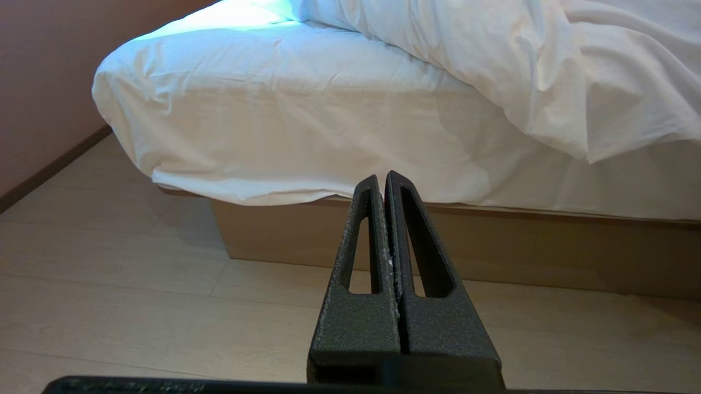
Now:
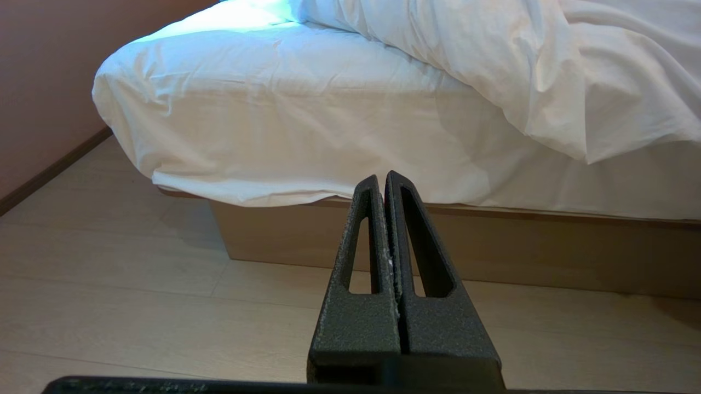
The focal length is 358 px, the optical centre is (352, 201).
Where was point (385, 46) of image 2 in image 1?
[386, 45]
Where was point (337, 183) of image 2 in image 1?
[337, 182]
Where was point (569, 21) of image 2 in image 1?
[570, 20]
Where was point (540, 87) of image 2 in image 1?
[541, 86]
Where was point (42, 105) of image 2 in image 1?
[41, 104]
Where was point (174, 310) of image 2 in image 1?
[174, 309]
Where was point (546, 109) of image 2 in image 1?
[547, 108]
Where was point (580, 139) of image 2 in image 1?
[581, 138]
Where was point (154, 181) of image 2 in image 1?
[154, 180]
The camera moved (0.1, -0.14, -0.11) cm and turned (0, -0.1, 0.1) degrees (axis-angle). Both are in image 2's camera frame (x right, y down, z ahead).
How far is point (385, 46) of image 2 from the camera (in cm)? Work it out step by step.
Same point in image 1: (386, 45)
Lens distortion: small
Without the rotation = (386, 45) rotated by (0, 0.1, -0.1) degrees = (386, 45)
Disparity in x = 386 - 385 = 1 px, too small to triangulate
Depth by eye: about 64.0 cm
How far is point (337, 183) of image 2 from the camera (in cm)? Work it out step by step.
Same point in image 1: (337, 182)
Lens distortion: small
Without the rotation = (337, 182) rotated by (0, 0.1, -0.1) degrees = (338, 182)
Disparity in x = 338 - 337 = 1 px, too small to triangulate
Depth by eye: about 70.4 cm
